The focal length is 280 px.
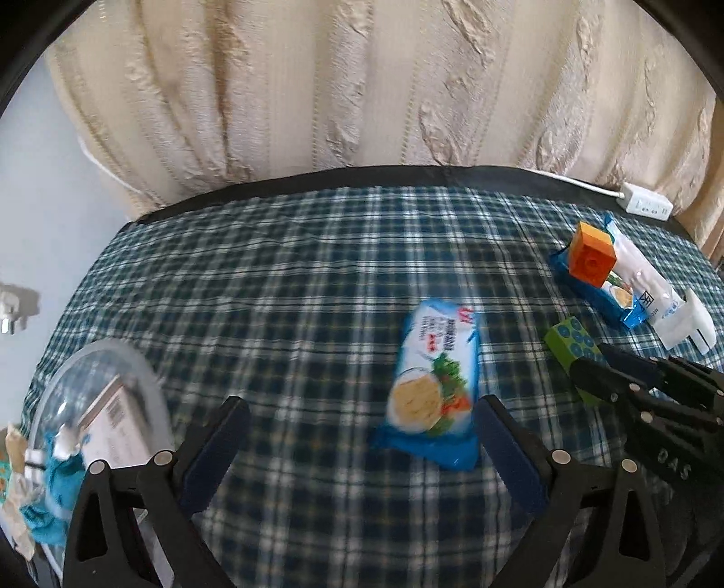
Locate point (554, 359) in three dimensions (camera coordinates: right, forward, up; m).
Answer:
(0.126, 0.153, -0.028)

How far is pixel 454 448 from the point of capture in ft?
0.382

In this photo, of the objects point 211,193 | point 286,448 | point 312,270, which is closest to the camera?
point 286,448

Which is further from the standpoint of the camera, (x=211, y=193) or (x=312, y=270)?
(x=211, y=193)

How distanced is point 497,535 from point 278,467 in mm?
121

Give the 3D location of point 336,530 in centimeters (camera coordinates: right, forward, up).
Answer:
(-1.3, 10.7, -10.5)

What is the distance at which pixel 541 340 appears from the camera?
163mm

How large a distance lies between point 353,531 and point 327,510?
0.055 feet

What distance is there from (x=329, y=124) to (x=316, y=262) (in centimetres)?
19.5

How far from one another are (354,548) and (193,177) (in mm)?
452

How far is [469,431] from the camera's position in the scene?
116 mm

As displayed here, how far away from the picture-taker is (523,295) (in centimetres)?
18.8

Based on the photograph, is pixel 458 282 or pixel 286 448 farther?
pixel 458 282

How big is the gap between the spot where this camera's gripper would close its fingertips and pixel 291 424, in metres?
0.050

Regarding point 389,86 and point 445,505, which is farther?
point 389,86

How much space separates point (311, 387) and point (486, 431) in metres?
0.102

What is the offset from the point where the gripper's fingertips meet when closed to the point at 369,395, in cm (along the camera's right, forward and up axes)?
(0.3, 2.3, -1.0)

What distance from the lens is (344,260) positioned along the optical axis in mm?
225

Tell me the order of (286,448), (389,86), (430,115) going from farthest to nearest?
1. (430,115)
2. (389,86)
3. (286,448)

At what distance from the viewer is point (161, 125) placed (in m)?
0.220

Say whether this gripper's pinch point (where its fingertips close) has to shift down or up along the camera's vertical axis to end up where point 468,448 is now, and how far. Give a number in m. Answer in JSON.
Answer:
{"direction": "down", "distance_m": 0.028}

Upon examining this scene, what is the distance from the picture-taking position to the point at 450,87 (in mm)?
235

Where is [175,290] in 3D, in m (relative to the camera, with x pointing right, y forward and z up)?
(-0.183, 0.225, 0.026)

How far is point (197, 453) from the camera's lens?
0.210 ft

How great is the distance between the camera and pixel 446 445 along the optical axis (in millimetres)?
117

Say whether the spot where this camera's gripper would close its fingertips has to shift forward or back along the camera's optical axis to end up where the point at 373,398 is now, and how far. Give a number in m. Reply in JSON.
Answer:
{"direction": "forward", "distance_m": 0.022}
